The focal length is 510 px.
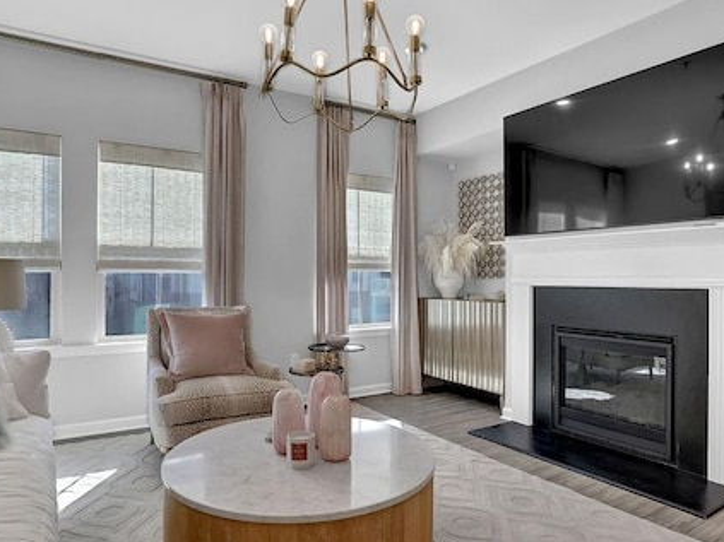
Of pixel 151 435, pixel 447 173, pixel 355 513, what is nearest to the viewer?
pixel 355 513

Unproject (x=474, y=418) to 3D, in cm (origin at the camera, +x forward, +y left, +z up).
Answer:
(411, -91, -119)

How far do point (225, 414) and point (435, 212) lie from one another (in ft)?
10.4

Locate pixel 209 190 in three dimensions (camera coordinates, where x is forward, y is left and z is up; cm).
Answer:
(403, 119, 63)

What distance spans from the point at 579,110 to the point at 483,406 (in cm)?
252

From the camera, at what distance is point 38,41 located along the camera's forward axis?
3.50 m

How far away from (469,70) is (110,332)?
3.41m

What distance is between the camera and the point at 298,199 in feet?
14.9

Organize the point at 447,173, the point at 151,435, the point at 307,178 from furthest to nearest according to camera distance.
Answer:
1. the point at 447,173
2. the point at 307,178
3. the point at 151,435

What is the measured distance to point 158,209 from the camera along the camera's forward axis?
396 centimetres

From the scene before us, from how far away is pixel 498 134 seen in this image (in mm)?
4371

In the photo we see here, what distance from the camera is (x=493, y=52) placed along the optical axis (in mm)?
3700

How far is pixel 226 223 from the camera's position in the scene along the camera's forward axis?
160 inches

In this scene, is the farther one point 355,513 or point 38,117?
point 38,117

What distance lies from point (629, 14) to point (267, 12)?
2.22m

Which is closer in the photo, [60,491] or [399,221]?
[60,491]

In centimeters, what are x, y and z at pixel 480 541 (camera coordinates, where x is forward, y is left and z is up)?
(215, -50, -115)

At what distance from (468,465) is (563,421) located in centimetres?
101

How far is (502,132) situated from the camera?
429cm

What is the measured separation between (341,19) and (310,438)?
8.51 feet

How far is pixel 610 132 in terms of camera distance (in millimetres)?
3344

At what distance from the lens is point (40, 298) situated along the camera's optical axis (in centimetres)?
359

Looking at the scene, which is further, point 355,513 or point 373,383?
point 373,383
